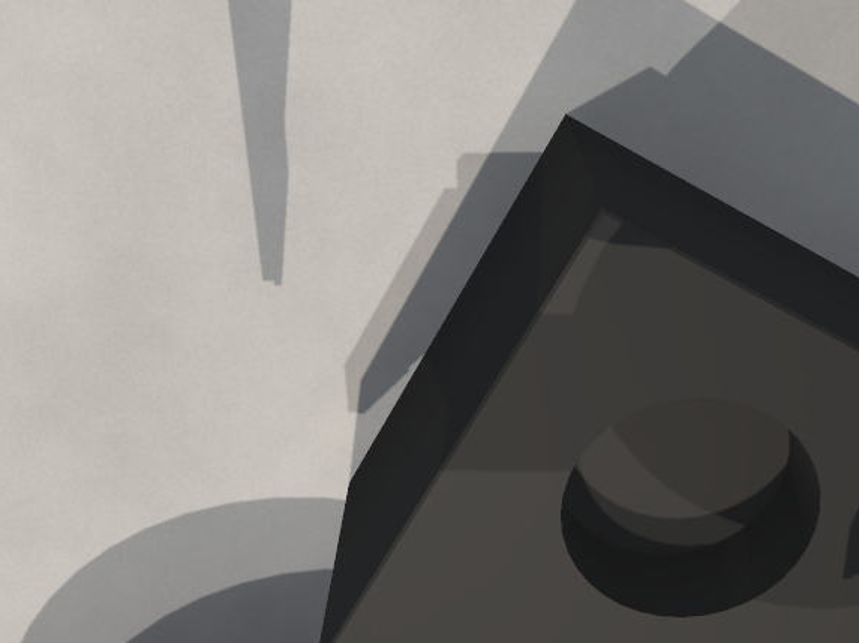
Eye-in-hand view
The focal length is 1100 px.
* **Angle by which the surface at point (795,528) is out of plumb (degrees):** 0
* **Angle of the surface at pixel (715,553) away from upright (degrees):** 0
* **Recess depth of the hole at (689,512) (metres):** 0.017
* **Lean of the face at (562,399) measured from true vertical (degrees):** 90
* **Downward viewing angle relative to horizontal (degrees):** 67
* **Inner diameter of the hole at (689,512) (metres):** 0.037
